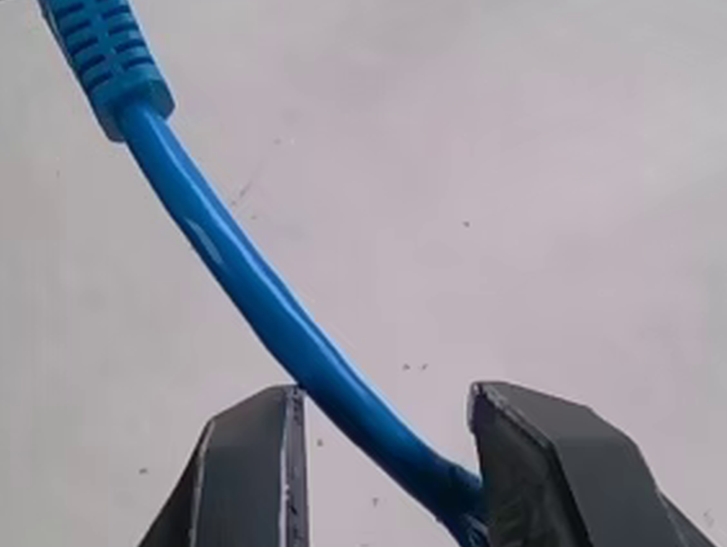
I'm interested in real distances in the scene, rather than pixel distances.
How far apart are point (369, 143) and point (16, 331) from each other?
0.092m

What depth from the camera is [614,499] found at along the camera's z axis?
0.073 metres

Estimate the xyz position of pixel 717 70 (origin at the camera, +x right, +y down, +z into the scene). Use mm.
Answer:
(77, -44, 233)

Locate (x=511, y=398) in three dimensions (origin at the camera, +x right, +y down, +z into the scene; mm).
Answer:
(13, 11, 89)

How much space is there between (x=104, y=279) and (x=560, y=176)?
0.339 feet

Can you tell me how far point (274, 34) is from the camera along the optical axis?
10.42 inches

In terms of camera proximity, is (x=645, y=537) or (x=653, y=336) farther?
(x=653, y=336)

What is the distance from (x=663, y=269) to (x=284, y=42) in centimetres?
11.2

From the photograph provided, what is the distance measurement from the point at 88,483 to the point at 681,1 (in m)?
0.172

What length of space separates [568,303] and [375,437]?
0.425 feet

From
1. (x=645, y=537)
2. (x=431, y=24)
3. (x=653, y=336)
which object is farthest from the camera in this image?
(x=431, y=24)

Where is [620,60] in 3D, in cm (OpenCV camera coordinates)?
(5.8, -4.8, 24.0)

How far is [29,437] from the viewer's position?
0.694ft

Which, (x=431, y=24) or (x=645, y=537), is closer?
(x=645, y=537)

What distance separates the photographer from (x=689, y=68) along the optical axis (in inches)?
9.25

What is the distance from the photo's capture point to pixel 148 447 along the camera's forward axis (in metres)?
0.206

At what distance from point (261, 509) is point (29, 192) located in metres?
0.186

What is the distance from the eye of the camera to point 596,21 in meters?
0.247

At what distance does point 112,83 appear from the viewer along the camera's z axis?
0.104 metres

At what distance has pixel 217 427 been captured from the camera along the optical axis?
0.270 ft

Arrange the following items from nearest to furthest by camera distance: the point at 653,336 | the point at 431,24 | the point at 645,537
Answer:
the point at 645,537 → the point at 653,336 → the point at 431,24

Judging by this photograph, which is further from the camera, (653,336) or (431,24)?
(431,24)

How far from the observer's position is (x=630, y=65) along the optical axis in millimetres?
239
